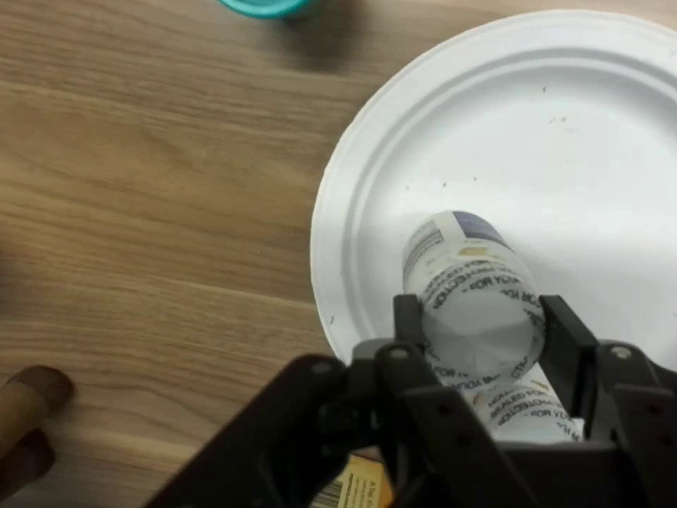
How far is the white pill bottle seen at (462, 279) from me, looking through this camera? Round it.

It's about 6 in away.

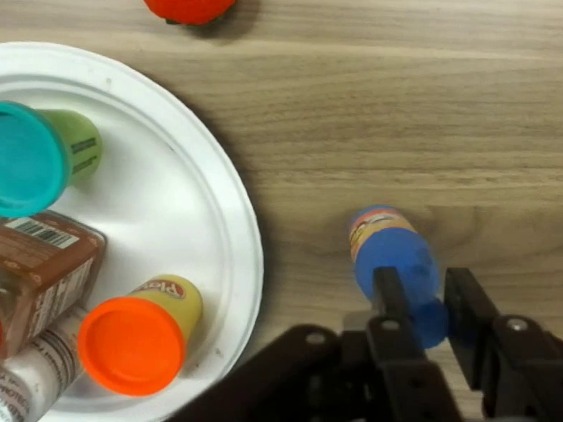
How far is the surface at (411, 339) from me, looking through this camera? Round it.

It's about 5 in away.

